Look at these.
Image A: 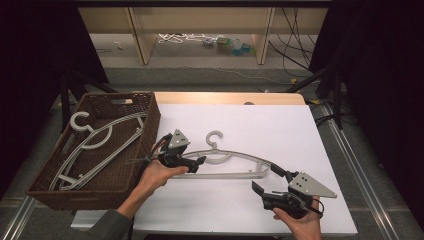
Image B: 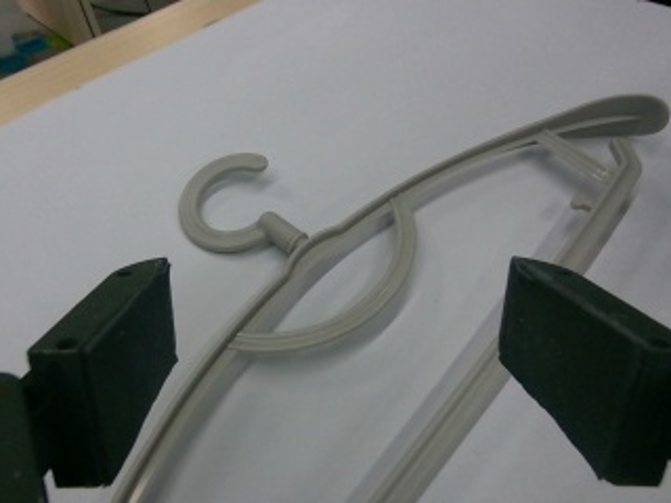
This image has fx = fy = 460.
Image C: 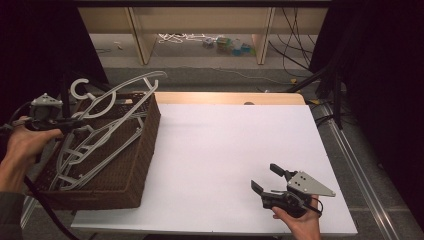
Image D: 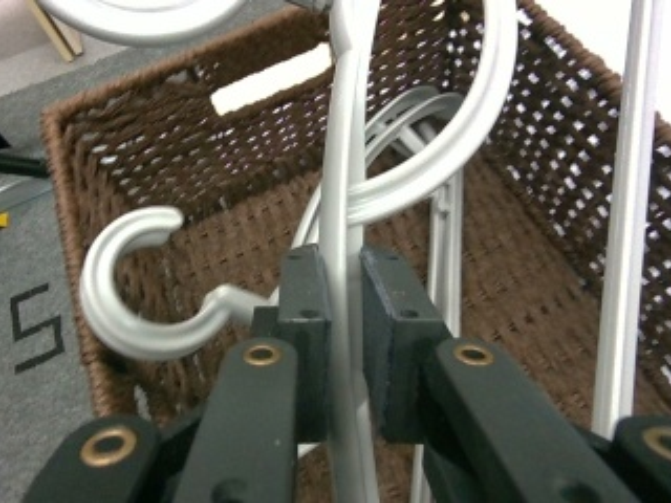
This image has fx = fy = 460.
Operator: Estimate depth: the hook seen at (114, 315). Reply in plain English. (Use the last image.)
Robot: 17.8 centimeters, roughly.
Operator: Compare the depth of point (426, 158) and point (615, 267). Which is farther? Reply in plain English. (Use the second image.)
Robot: That's point (426, 158).
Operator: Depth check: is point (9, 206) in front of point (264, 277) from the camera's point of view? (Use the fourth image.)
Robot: No
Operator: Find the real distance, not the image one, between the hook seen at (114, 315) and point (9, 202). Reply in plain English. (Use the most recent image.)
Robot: 128.4 centimeters
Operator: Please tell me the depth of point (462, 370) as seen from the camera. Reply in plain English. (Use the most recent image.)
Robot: Roughly 6.8 centimeters.
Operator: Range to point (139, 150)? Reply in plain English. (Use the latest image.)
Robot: It's about 27.6 centimeters away.
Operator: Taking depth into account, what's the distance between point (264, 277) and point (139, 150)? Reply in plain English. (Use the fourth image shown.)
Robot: My estimate is 11.5 centimeters.
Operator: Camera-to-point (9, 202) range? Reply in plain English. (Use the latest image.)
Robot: Close to 117.0 centimeters.
